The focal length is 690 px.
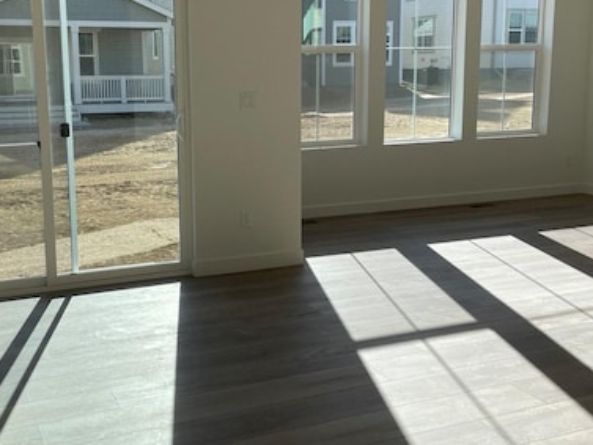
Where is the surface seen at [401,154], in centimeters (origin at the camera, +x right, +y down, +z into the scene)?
(97, -63, 645)

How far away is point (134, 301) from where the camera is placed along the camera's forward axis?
4.02m

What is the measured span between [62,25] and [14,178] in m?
0.96

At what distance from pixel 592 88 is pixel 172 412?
5.94m

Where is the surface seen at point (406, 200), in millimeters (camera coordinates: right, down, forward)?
(1021, -210, 6546)

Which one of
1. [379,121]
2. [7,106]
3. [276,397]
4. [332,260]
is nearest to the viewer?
[276,397]

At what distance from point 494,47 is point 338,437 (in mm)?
5063

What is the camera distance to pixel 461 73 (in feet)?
21.5

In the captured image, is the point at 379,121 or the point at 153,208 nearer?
the point at 153,208

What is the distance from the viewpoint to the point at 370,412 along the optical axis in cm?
282

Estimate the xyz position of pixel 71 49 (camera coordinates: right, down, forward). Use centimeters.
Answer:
(-136, -104, 406)

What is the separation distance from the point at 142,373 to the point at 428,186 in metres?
4.13

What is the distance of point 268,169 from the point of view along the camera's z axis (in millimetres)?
4585

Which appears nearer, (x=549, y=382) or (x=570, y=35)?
(x=549, y=382)

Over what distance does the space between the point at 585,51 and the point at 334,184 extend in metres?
3.04

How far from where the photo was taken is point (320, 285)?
4345 millimetres

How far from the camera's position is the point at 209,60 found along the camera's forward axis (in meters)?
4.27

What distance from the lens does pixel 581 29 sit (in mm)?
6983

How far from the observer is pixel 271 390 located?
2.99 metres

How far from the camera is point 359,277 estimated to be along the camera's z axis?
4495 mm

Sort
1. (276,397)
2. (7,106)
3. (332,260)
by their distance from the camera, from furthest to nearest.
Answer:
(332,260)
(7,106)
(276,397)

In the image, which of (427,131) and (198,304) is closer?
(198,304)

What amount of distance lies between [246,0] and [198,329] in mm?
2071
